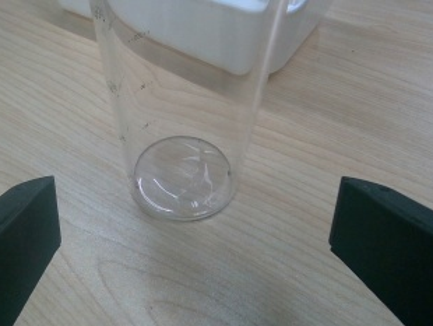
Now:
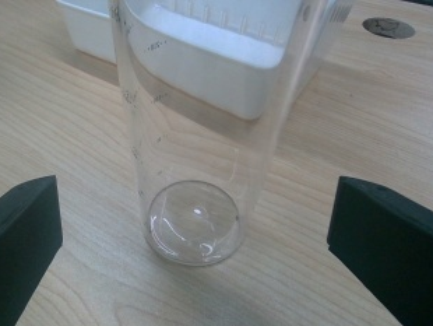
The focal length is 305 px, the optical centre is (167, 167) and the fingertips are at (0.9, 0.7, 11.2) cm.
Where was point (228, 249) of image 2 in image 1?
[218, 204]
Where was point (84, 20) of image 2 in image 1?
out of view
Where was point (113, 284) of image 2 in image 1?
[97, 240]
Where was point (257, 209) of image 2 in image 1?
[250, 164]
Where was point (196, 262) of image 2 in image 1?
[184, 217]
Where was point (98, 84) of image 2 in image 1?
[85, 44]
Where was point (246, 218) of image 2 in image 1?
[237, 173]
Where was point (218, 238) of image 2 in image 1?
[208, 193]
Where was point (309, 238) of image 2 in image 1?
[304, 193]
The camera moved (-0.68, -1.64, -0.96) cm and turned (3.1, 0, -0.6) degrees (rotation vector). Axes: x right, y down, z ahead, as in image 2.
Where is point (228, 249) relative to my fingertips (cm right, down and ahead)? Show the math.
Same point in image 1: (218, 204)
Lens distortion: small
Corrected for the turn = (218, 204) rotated by (-3.1, 0, 0.6) degrees = (218, 221)
Parallax in y = 221 - 249 = -28 px
Pixels from centre = 221 - 167 = 54 px
Depth = (focal length × move down - pixels from centre × move ahead) / parallax = (305 × (-1.64) - 54 × (-0.96)) / (-28) = (-500.2 - (-51.84)) / (-28) = -448.36 / (-28) = 16.0 cm
Right of the camera = (x - centre x) × depth / focal length = (228 - 167) × 16.0 / 305 = 3.2 cm
Down from the camera = (y - centre y) × depth / focal length = (249 - 167) × 16.0 / 305 = 4.3 cm
From the fingertips = (right, down, depth) - fingertips = (3.2, 4.3, 16.0) - (0.9, 0.7, 11.2) = (2.3, 3.6, 4.8) cm
Between the fingers? no
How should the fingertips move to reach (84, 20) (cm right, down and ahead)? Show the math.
Same point in image 1: out of view, so can't triangulate
Depth by eye ≈ 24.9 cm
Right of the camera = (x - centre x) × depth / focal length = (84 - 167) × 24.9 / 305 = -6.8 cm
Down from the camera = (y - centre y) × depth / focal length = (20 - 167) × 24.9 / 305 = -12.0 cm
From the fingertips = (right, down, depth) - fingertips = (-6.8, -12.0, 24.9) - (0.9, 0.7, 11.2) = (-7.7, -12.7, 13.7) cm
Between the fingers? no
